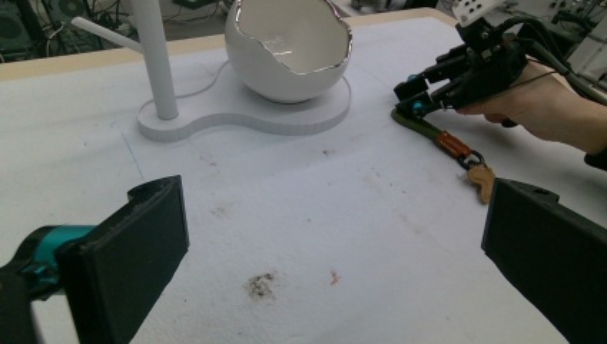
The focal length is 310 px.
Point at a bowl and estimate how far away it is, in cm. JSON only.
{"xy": [287, 35], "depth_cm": 37.3}
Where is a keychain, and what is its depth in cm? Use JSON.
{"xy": [471, 161], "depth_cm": 34.4}
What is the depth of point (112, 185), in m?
0.27
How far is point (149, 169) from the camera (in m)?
0.28
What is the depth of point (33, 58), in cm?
121.0
